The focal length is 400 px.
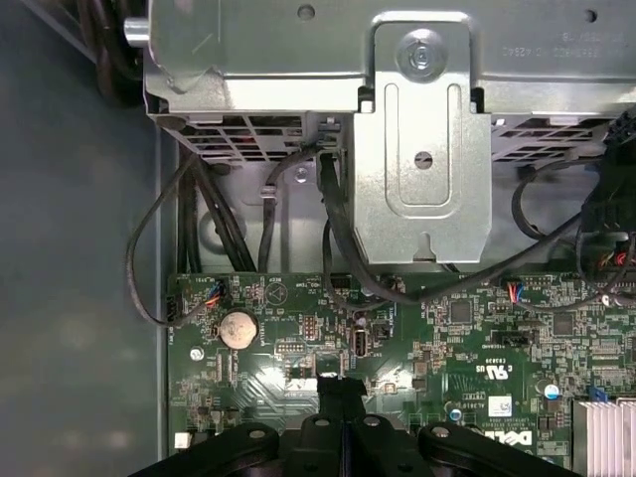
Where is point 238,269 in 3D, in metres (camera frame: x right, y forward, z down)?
(-0.045, 0.229, 0.015)

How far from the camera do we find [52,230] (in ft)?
0.415

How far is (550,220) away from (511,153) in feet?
0.199

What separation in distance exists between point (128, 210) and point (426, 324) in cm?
16.5

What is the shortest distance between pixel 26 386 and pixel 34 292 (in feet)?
0.089

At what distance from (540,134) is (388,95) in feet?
0.257

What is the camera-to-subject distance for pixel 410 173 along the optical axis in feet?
0.452

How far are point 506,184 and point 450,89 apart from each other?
0.120m

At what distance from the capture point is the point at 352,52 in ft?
0.456

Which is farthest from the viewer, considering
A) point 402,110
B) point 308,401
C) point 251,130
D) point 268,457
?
point 308,401

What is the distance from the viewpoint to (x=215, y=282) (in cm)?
20.5

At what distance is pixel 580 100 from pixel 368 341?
14.9 cm

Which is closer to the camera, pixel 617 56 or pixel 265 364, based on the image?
pixel 617 56

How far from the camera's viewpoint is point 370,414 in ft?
0.402

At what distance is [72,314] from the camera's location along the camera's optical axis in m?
0.137

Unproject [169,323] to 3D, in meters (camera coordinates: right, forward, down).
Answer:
(-0.075, 0.199, 0.040)

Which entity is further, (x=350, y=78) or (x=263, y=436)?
(x=350, y=78)

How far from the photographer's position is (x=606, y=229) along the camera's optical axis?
165 millimetres

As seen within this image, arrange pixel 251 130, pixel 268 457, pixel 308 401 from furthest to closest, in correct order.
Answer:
1. pixel 308 401
2. pixel 251 130
3. pixel 268 457

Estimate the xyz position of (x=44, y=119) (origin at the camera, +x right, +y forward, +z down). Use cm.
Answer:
(-8.6, 12.3, -3.9)

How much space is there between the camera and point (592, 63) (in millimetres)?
139

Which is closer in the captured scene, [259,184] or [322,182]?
[322,182]

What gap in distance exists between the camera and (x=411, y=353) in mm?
221
